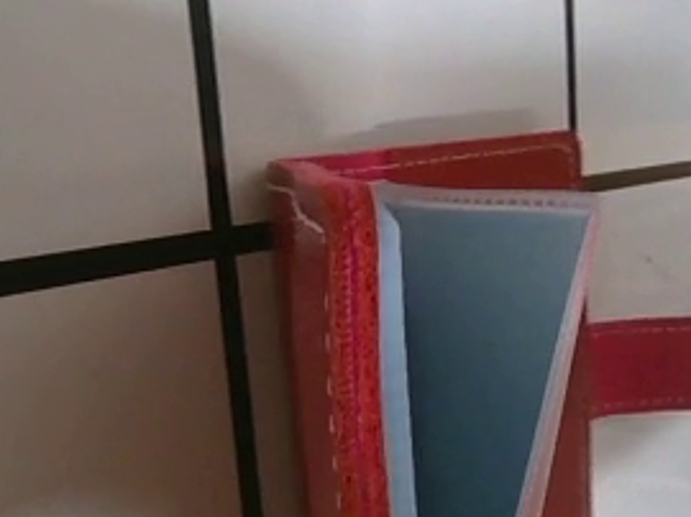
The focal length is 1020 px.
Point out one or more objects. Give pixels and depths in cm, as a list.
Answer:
- grey-blue pockets (469,421): 12.2 cm

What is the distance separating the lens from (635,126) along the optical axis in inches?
9.34

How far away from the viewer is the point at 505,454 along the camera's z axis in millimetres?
120

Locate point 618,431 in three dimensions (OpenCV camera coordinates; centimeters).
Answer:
(6.4, 4.1, 23.5)

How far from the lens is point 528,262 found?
5.27 inches

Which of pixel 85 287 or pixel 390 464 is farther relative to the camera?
pixel 85 287

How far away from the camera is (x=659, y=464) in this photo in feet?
0.83

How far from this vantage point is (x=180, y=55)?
136mm

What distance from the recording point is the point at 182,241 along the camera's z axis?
13.5 cm

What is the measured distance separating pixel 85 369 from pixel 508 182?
0.09 m

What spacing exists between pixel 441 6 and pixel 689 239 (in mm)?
117

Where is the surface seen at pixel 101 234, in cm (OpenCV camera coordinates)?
(-3.0, -0.3, 12.6)

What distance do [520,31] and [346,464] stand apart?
0.14m

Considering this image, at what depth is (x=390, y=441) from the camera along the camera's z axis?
7.7 cm

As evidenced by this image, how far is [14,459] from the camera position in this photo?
11.6 centimetres

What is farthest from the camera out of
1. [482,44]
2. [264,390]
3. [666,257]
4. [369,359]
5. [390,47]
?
[666,257]

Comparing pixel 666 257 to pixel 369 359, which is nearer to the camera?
pixel 369 359

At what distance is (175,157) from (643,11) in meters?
0.14
